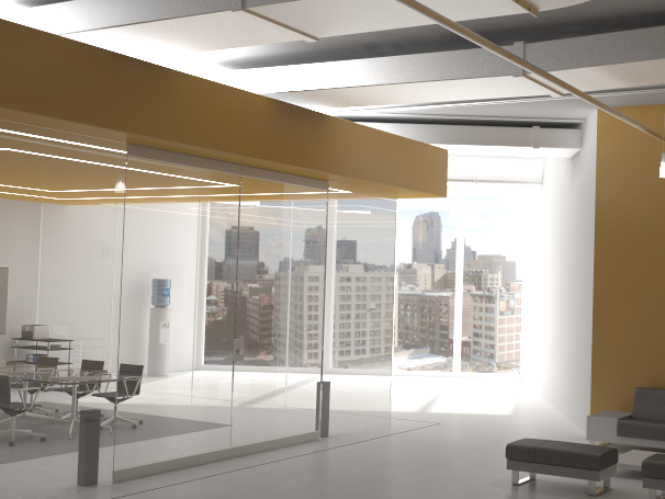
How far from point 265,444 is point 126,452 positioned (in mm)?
2160

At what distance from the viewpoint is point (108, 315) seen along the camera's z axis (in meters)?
9.49

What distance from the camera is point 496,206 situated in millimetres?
21221

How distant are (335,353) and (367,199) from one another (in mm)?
2168

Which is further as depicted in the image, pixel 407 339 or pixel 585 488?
pixel 407 339

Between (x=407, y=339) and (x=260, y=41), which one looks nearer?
(x=260, y=41)

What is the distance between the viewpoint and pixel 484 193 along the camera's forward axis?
21.2m

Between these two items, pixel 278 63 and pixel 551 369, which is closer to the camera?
pixel 278 63

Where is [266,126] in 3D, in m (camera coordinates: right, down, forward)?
(-0.71, -1.33, 10.64)

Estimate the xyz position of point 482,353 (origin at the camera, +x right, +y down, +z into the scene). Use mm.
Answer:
(3282, 2285, 21125)

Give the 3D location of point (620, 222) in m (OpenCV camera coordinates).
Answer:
(3.89, -0.37, 12.88)

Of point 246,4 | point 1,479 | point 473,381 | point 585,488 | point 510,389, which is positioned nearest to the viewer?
point 246,4

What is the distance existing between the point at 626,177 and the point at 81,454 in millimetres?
7793

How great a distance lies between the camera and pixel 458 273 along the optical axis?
21.2m

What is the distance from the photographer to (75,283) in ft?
30.1

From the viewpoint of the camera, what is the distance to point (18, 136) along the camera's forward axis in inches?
340

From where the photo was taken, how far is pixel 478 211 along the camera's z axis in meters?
21.2

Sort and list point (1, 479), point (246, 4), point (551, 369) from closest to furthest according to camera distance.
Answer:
point (246, 4) < point (1, 479) < point (551, 369)

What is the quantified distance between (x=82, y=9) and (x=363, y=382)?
6508mm

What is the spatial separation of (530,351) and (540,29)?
445 inches

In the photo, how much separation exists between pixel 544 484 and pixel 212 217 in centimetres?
451

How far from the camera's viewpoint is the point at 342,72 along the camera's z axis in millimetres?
10247

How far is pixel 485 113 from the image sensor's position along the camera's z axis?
13908mm
